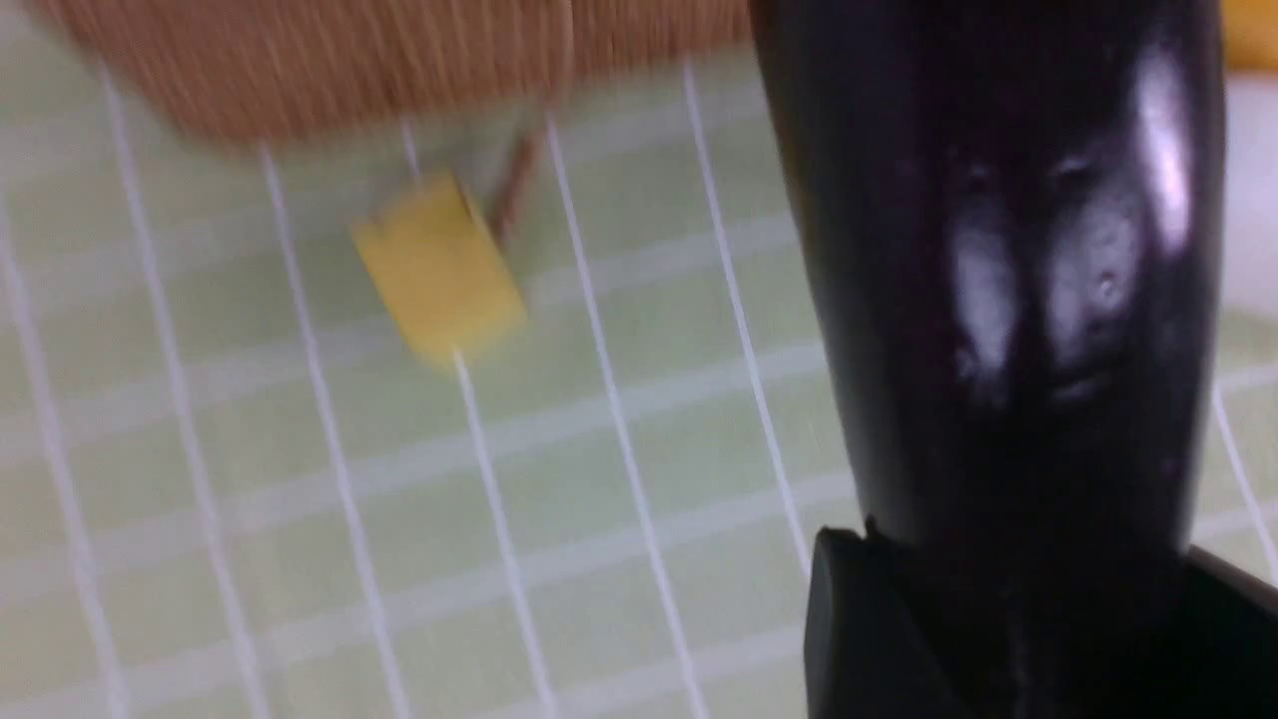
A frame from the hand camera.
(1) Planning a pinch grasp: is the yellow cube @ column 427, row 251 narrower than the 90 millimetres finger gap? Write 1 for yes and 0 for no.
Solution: 1
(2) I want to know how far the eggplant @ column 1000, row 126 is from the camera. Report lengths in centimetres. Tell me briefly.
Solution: In camera coordinates, the eggplant @ column 1000, row 126 has a depth of 7.2 centimetres.
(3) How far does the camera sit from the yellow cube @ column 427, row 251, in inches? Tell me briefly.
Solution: The yellow cube @ column 427, row 251 is at a depth of 10.1 inches.
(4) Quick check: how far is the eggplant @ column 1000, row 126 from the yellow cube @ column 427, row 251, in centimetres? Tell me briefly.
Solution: Straight-line distance, the eggplant @ column 1000, row 126 to the yellow cube @ column 427, row 251: 20.6 centimetres.
